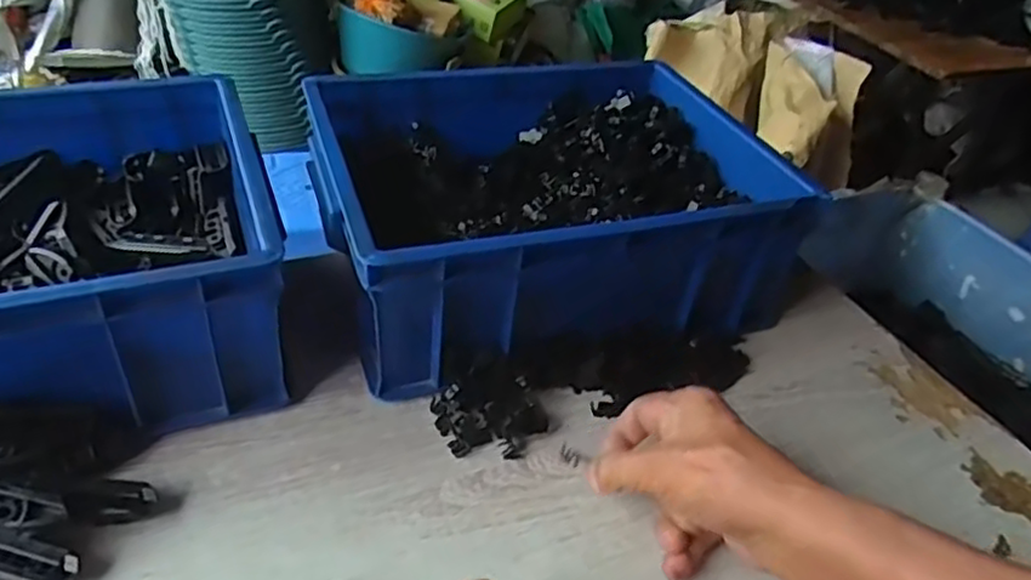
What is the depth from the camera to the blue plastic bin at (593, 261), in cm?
60.7
